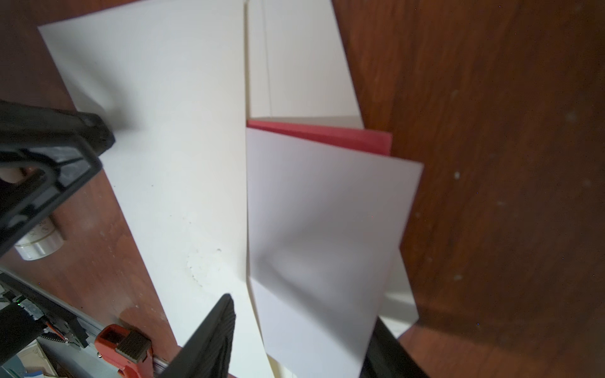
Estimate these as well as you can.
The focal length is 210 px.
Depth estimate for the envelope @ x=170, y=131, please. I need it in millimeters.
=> Approximately 90 mm
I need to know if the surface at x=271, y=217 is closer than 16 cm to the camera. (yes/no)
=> Yes
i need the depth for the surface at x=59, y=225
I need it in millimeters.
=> Approximately 184 mm
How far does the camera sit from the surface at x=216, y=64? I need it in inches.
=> Approximately 2.8 in
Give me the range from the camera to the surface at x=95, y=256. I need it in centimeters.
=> Approximately 18.4 cm
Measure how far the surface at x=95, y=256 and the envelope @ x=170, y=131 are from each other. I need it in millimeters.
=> Approximately 172 mm
